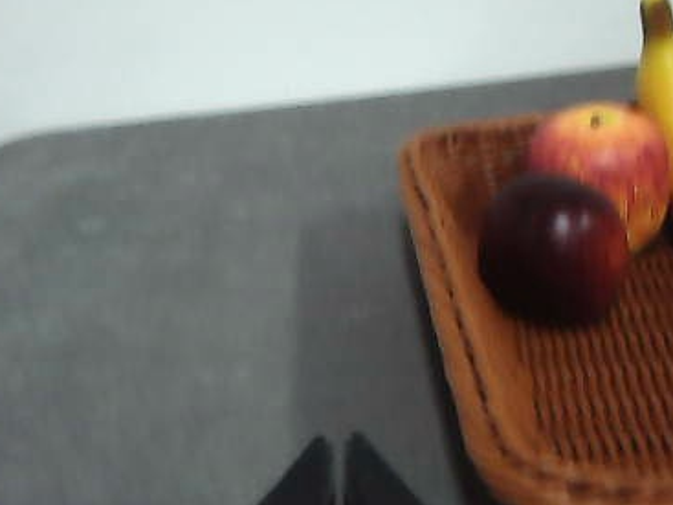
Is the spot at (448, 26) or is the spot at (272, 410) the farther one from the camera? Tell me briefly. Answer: It would be the spot at (448, 26).
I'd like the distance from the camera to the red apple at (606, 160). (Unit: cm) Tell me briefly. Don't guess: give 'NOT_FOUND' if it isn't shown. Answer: The depth is 37.9 cm.
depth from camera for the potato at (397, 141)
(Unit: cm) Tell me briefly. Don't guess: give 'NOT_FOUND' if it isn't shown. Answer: NOT_FOUND
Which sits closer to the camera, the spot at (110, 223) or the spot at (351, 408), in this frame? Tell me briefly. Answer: The spot at (351, 408) is closer to the camera.
